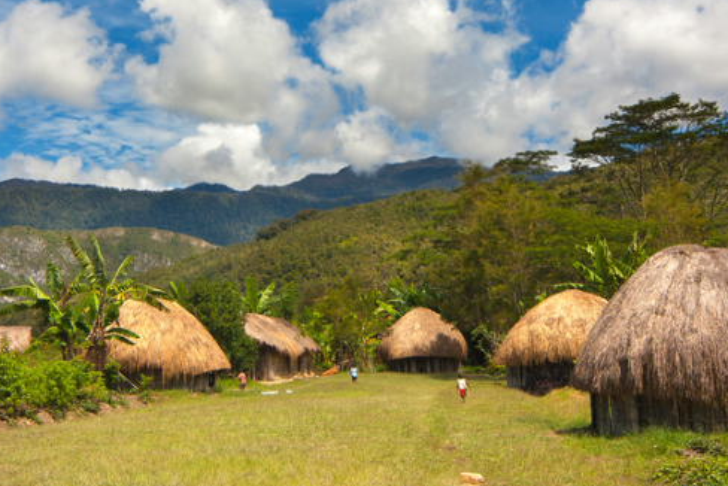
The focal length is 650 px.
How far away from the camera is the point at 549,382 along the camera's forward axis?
21188mm

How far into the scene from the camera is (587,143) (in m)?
36.0

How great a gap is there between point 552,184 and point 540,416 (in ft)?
144

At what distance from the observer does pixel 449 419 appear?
15143mm

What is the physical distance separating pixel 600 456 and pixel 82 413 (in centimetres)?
1343

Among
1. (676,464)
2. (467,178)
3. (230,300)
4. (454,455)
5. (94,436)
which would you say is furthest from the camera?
(467,178)

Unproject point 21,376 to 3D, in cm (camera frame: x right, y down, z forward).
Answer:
(-780, 301, 1591)

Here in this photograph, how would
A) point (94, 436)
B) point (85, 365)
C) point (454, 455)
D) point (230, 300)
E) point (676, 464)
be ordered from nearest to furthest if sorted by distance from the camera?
point (676, 464), point (454, 455), point (94, 436), point (85, 365), point (230, 300)

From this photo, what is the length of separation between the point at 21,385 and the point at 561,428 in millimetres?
12004

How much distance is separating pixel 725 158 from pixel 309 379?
2531 cm

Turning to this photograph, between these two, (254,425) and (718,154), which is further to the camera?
(718,154)

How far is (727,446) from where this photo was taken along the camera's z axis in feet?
28.9

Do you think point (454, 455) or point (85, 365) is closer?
point (454, 455)

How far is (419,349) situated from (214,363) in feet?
42.3

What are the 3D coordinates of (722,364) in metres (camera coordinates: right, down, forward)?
(6.13, 2.08, 10.91)

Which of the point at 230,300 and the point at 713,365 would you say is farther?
the point at 230,300

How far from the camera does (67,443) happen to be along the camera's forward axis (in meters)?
12.6

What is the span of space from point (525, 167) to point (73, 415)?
1285 inches

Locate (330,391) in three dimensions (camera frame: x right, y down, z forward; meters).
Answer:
(-1.22, 5.64, 25.72)

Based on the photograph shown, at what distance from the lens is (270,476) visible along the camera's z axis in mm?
9182

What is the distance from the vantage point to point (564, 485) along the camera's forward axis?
8.39 metres

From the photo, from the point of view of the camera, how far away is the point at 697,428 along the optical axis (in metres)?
11.4

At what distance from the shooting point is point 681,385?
11.2 meters
